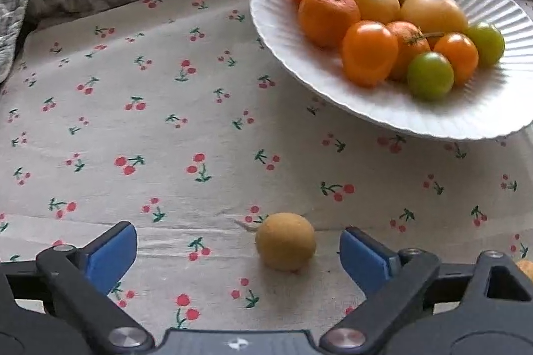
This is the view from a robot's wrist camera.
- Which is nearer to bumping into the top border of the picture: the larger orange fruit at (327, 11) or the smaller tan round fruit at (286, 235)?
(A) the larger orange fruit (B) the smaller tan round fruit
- (A) the larger orange fruit
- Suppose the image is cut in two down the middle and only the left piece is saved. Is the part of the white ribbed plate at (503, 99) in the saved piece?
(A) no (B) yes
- (A) no
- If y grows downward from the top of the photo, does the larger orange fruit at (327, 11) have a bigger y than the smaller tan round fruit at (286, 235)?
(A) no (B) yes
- (A) no
